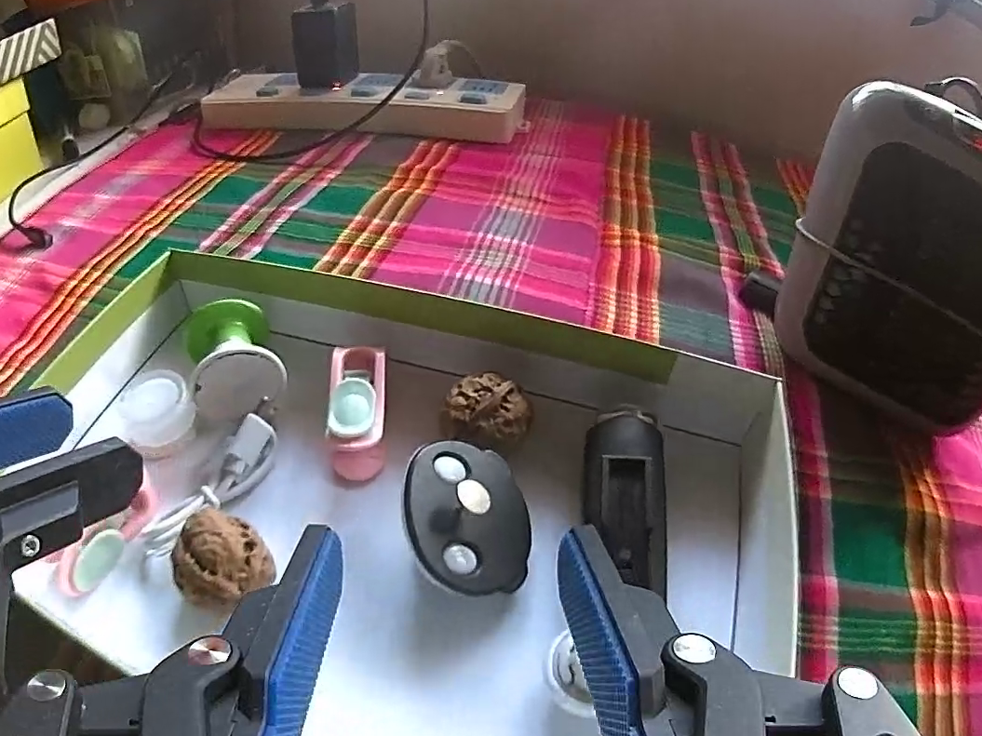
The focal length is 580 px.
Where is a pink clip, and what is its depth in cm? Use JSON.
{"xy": [357, 370], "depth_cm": 19.0}
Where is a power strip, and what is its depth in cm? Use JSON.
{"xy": [472, 110], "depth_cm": 35.4}
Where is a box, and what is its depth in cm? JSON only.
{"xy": [436, 710], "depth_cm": 13.4}
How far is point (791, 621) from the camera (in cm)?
11.2
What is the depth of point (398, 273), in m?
0.26
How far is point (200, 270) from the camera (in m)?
0.22
